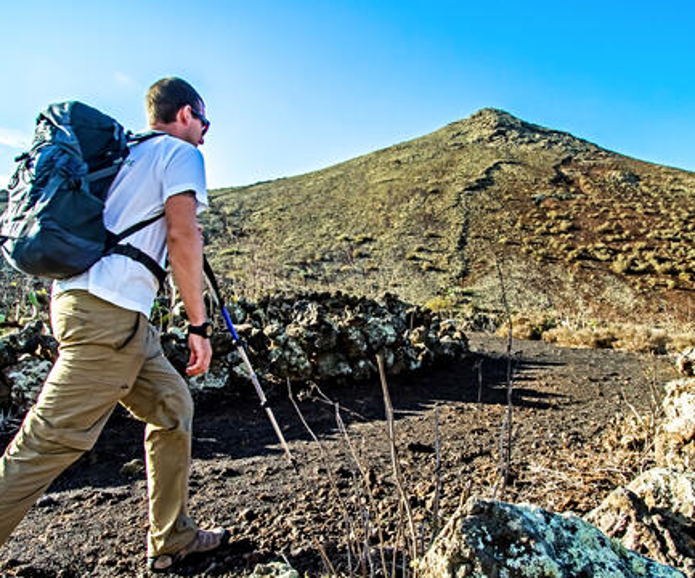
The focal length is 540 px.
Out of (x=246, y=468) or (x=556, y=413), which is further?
(x=556, y=413)

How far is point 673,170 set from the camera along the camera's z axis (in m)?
46.1

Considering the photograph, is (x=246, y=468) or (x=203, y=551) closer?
(x=203, y=551)

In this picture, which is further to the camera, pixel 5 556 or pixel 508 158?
pixel 508 158

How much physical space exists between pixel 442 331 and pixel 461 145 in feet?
163

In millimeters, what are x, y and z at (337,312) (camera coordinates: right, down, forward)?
(-104, 282, 6509)

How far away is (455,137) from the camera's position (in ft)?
188

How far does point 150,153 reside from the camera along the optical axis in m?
2.03

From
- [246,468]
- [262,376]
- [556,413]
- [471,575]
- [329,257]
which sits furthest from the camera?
[329,257]

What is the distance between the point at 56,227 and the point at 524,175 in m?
45.1

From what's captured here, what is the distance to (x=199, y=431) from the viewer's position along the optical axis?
4191mm

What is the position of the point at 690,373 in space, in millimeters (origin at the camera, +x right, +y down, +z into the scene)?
(2238, 548, 3344)

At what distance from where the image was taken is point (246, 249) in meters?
30.0

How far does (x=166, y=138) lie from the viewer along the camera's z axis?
2.05 m

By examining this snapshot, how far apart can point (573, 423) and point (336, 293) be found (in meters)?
3.77

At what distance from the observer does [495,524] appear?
1.24m

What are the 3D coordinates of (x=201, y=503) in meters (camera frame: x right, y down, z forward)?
(-0.77, 1.13, 2.89)

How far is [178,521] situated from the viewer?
2.25 meters

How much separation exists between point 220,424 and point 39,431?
2593 mm

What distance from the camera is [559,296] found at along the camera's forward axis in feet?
85.3

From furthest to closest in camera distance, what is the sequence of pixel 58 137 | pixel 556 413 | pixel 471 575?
pixel 556 413 > pixel 58 137 > pixel 471 575

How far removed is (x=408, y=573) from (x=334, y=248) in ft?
101

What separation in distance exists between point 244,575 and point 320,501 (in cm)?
66
